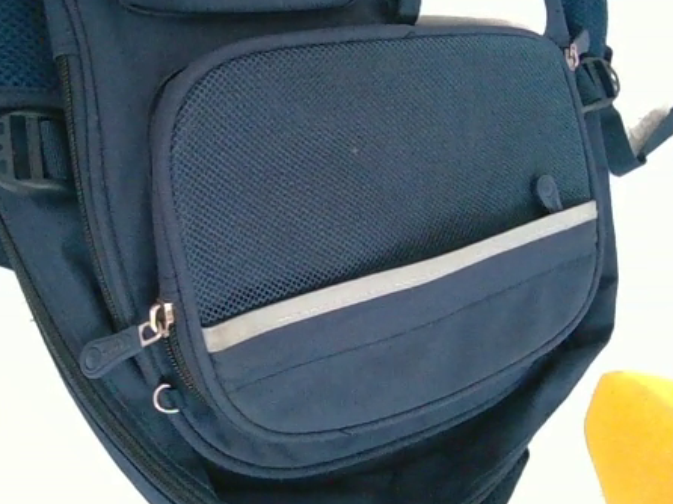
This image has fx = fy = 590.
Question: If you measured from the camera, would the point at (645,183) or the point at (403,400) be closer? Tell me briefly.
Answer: Going with the point at (403,400).

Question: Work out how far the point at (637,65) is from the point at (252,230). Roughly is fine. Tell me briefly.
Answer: Somewhere around 44 cm.

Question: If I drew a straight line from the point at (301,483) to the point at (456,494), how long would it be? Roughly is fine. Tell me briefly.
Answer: Just about 8 cm.

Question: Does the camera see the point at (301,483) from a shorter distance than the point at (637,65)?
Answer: Yep

